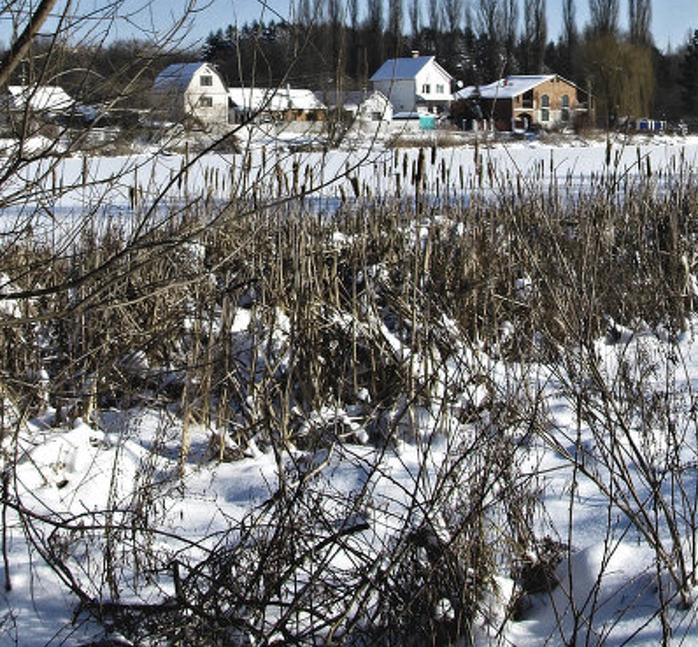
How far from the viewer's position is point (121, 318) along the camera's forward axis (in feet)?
18.3

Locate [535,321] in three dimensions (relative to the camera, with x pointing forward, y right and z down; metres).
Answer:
(2.89, 0.54, -0.01)

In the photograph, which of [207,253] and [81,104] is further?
[207,253]

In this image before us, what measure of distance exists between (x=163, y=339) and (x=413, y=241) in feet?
6.63

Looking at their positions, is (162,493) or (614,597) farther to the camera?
(162,493)

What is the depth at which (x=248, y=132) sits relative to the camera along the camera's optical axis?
260 centimetres

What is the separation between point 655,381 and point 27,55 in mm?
3484

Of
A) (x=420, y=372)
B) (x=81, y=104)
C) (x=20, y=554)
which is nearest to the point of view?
(x=81, y=104)

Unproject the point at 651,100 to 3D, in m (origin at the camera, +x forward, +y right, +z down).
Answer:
(43.36, 13.67, -10.01)

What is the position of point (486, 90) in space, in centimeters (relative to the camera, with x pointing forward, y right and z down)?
(390, 55, -93)

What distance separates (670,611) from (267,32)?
6.26ft

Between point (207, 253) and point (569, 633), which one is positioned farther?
point (207, 253)

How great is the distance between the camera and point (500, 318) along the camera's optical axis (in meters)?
5.25

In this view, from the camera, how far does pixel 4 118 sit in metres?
2.63

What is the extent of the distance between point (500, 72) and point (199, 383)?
2205 millimetres

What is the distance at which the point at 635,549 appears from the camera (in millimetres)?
3191

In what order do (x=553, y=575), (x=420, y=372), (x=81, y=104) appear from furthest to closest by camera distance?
(x=420, y=372)
(x=553, y=575)
(x=81, y=104)

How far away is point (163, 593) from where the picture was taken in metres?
3.15

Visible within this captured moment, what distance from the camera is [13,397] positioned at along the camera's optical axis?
4210mm

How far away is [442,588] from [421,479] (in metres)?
0.29

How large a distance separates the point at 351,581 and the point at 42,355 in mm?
2093

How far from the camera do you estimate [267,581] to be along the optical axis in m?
2.77

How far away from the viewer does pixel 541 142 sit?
98.5 feet
